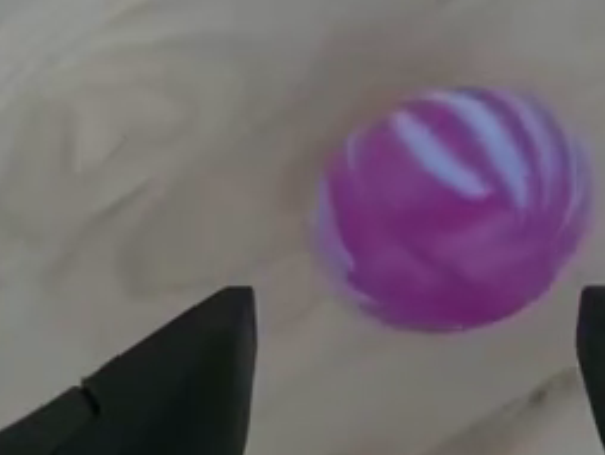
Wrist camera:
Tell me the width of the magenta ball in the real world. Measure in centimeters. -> To fit around the magenta ball, the fingers should spread 4.8 centimeters.
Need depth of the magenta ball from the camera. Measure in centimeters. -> The magenta ball lies at roughly 13.3 centimeters from the camera.
